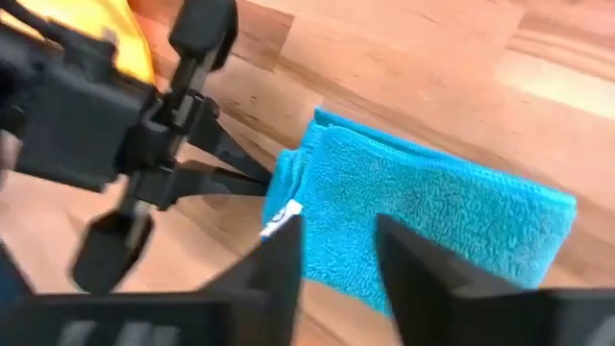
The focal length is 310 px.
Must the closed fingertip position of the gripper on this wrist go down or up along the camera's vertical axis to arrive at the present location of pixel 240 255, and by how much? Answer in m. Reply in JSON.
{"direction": "down", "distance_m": 0.044}

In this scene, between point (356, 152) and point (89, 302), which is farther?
point (356, 152)

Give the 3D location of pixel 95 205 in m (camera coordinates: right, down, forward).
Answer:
(-0.238, 0.033, 0.336)

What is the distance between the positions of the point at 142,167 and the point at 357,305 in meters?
0.152

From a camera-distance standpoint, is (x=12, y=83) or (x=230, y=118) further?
(x=230, y=118)

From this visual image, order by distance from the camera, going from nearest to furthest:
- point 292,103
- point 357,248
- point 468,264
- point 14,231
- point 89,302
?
point 89,302
point 468,264
point 357,248
point 292,103
point 14,231

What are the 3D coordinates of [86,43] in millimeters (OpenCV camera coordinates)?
(-100, -58, 136)

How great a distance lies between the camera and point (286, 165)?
0.663 ft

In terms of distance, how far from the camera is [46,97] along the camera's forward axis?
12.1 centimetres

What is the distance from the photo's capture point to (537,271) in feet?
0.455

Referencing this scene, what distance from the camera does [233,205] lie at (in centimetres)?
24.7

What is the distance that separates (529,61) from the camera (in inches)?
6.29

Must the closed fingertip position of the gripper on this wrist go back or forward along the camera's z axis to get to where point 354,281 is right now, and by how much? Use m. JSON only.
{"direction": "forward", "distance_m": 0.068}

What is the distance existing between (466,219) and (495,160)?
1.57 inches

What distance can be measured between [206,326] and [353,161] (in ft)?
0.504

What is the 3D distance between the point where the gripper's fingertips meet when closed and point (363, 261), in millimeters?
74

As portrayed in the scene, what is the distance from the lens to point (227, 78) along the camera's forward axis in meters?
0.255

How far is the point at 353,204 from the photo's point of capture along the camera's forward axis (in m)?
0.181

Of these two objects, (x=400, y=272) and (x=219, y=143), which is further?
(x=219, y=143)

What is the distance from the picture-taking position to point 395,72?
192 mm

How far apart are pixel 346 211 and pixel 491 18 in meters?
0.133

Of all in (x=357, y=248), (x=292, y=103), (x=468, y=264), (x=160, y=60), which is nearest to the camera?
(x=468, y=264)

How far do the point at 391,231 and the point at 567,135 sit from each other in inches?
4.92

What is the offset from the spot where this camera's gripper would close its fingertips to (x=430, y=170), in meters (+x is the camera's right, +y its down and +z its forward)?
(0.050, -0.021, 0.052)

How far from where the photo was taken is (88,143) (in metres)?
0.127

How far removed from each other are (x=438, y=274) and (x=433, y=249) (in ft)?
0.042

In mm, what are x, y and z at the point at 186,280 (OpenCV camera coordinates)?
(-110, 91, 269)
